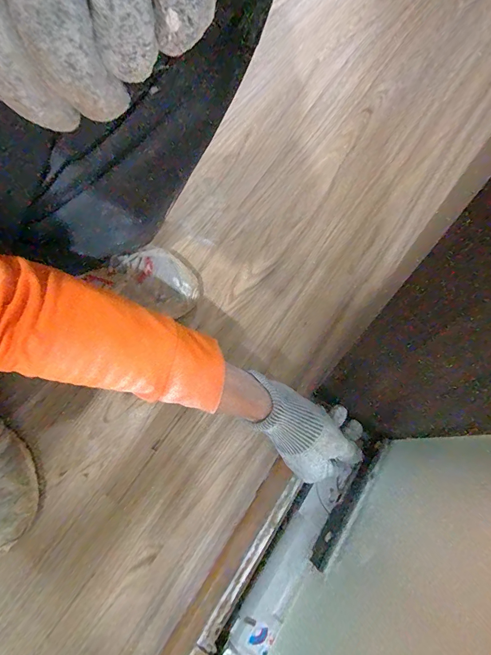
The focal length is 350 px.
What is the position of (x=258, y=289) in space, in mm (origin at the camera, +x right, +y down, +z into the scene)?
(20, -60, 540)

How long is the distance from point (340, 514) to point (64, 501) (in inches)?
12.88

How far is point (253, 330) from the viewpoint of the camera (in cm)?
50.8

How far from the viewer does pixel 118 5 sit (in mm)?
107

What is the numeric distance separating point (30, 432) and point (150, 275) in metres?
0.254

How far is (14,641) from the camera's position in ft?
1.221

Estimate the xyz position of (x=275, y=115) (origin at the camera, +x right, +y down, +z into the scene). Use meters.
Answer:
(0.058, -0.415, 0.683)

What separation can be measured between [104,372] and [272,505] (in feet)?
0.846

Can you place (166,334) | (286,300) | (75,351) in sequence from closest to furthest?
1. (75,351)
2. (166,334)
3. (286,300)

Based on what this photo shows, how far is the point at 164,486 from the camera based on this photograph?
44.2 cm

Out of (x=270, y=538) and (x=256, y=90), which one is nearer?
(x=270, y=538)

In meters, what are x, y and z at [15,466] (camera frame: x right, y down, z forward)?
(-0.269, 0.163, 0.407)

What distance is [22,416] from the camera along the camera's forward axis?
0.449 metres

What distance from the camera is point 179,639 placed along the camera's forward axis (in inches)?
14.87

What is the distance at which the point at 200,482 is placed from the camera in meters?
0.441

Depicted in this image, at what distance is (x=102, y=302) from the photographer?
327 mm

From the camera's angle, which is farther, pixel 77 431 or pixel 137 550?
pixel 77 431

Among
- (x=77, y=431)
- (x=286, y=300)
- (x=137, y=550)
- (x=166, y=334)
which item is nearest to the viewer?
(x=166, y=334)

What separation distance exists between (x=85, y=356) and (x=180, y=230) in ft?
1.069

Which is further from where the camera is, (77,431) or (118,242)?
(77,431)

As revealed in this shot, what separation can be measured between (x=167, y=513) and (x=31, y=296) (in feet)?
0.987

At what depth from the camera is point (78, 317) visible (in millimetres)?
312
